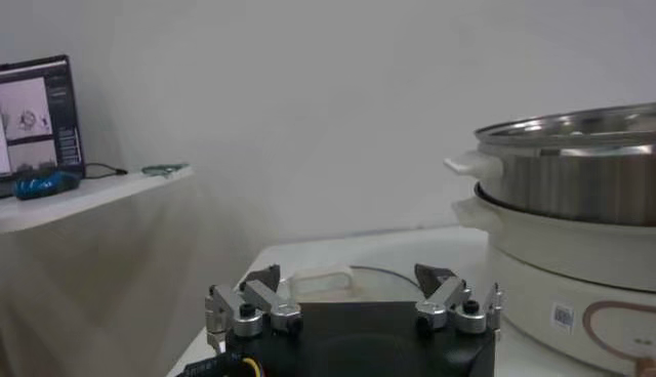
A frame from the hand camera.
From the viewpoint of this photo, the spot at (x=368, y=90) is 69.2 cm away.
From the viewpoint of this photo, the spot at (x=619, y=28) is 60.6 cm away.
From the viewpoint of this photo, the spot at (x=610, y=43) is 61.3 cm away.
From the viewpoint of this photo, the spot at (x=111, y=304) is 88.0 cm away.
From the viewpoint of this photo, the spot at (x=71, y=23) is 74.0 cm away.
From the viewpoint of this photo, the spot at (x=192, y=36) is 71.3 cm away.
